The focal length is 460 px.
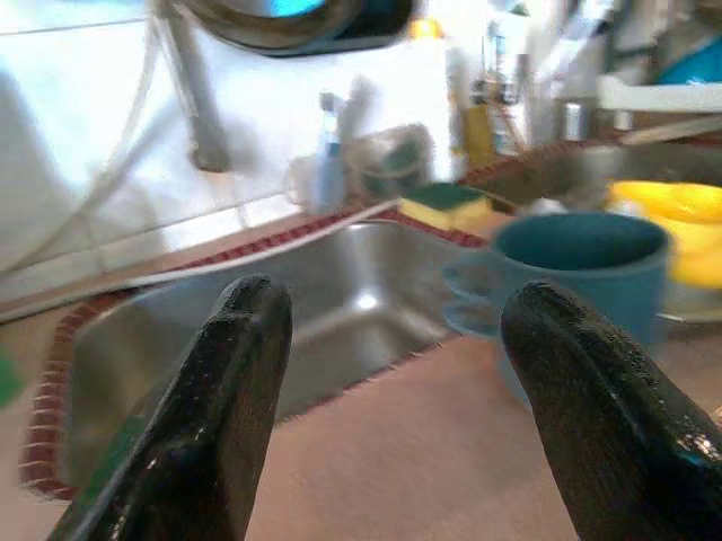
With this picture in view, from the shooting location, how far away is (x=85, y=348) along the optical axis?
45.5 cm

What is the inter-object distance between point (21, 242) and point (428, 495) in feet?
1.81

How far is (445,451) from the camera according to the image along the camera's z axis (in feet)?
0.79

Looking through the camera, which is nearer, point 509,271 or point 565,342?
point 565,342

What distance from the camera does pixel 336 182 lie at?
0.64 metres

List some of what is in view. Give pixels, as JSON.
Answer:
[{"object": "mug", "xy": [580, 264]}]

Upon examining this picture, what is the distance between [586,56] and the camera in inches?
32.27

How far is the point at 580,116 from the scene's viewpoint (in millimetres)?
820

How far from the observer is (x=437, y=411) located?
10.48 inches

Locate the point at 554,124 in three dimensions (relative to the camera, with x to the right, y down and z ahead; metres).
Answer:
(0.344, -0.263, 0.826)

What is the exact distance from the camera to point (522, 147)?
0.78 meters

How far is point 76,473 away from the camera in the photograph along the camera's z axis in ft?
0.95

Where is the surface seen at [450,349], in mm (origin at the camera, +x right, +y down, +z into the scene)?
(59, 57, 317)

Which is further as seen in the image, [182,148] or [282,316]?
[182,148]

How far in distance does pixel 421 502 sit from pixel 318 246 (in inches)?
17.19

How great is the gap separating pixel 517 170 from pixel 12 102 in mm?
696

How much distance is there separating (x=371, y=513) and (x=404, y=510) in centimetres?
1.5

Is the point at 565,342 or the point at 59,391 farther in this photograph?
the point at 59,391
